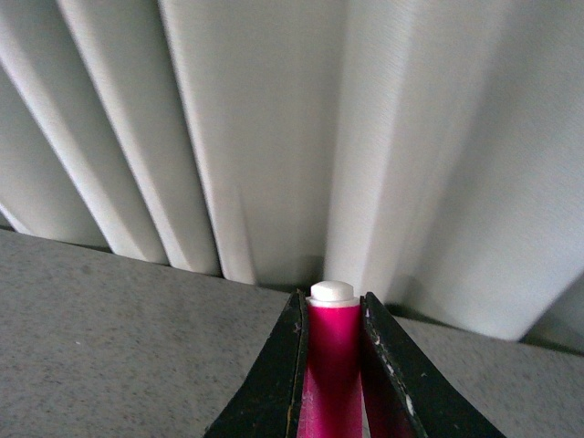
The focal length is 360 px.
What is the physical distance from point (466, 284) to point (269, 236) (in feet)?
0.616

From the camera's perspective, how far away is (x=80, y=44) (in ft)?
0.660

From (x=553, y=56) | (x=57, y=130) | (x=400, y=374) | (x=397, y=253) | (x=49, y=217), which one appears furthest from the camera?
(x=49, y=217)

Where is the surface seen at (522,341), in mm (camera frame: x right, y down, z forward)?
(210, 108, 329)

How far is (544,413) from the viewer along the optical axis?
0.916 ft

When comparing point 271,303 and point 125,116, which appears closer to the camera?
point 125,116

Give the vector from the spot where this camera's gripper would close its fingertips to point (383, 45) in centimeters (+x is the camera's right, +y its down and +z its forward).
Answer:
(3.5, -10.7, 7.1)

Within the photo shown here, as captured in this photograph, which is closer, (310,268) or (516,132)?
(516,132)

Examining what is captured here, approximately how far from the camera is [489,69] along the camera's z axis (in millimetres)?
224

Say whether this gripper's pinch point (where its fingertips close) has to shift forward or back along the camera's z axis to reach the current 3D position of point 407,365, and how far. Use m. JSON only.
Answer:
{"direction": "back", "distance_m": 0.030}

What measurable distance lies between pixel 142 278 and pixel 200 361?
0.116m

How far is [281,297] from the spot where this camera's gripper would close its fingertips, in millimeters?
264

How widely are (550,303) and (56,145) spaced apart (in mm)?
406

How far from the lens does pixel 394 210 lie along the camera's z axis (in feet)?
0.856

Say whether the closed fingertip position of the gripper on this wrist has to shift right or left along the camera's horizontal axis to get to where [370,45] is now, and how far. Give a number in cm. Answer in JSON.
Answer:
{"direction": "right", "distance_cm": 3.2}

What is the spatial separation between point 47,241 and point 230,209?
258 millimetres

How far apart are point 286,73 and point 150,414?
0.277 meters

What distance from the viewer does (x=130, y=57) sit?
0.213 metres

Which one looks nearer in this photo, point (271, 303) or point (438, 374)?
point (438, 374)

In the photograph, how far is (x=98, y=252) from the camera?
1.311 ft

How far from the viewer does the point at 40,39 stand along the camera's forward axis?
0.722 ft

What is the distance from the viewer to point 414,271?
0.373m

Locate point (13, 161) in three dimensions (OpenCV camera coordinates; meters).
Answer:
(-0.261, -0.058, 0.337)

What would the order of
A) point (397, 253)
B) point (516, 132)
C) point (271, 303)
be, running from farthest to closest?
point (271, 303) > point (397, 253) > point (516, 132)

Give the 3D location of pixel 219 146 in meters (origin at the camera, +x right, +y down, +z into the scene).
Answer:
(-0.049, -0.051, 0.241)

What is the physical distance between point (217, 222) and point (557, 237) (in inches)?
9.76

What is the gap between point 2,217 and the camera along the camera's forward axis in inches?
16.47
